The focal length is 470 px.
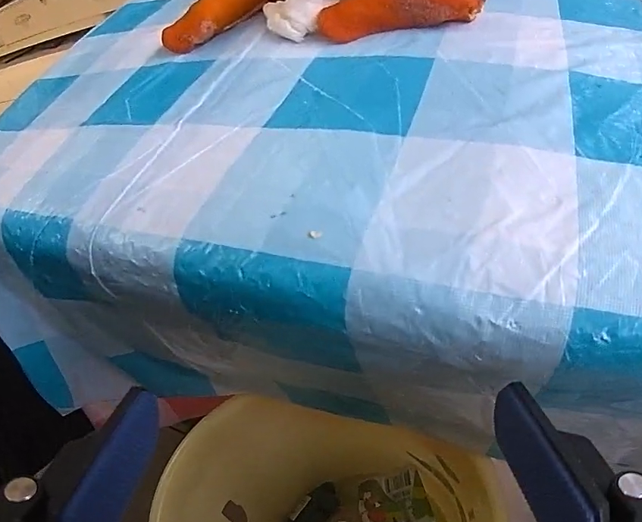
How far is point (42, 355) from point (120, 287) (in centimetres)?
16.4

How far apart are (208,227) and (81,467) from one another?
80 millimetres

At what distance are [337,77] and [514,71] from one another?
0.070m

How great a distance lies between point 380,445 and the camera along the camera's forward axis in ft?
1.208

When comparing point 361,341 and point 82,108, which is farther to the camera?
point 82,108

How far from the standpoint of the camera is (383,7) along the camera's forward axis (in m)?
0.187

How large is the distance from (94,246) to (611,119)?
0.183m

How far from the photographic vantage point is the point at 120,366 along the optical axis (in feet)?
0.838

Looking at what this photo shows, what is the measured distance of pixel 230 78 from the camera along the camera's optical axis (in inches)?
7.73

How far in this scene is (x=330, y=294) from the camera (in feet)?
0.382

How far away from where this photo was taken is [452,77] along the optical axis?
16.3cm

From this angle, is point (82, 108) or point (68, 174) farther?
point (82, 108)

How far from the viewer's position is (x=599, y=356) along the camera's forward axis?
0.308ft

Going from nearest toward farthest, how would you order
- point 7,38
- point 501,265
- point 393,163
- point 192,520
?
point 501,265 < point 393,163 < point 192,520 < point 7,38

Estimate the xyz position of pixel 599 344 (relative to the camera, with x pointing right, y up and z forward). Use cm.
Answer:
(6.5, -1.9, 9.3)

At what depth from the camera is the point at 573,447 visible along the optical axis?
78mm

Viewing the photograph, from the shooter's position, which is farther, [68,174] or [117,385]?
[117,385]

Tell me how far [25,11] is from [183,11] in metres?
1.957

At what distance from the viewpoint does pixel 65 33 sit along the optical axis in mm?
1574

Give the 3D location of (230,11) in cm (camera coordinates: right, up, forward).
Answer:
(-5.0, 13.7, 22.6)

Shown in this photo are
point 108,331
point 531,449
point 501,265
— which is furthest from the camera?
point 108,331

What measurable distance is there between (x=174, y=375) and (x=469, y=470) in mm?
179

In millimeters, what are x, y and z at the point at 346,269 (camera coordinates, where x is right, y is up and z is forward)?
(6, -2, 117)
